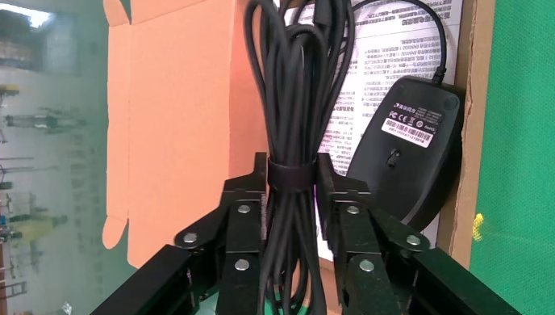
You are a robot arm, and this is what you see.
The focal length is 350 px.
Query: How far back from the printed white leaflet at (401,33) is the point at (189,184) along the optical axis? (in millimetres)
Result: roughly 115 mm
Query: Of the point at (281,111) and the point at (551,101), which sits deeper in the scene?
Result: the point at (551,101)
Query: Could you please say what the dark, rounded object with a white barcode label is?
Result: A computer mouse
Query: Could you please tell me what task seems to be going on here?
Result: Packing or unpacking a boxed item
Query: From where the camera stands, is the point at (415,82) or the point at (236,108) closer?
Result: the point at (415,82)
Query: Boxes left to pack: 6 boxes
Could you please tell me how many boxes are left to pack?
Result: 6 boxes
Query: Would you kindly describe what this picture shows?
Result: A black gripper holds a bundled black cable above an open cardboard box containing a black computer mouse and a printed sheet, with a green surface to the right.
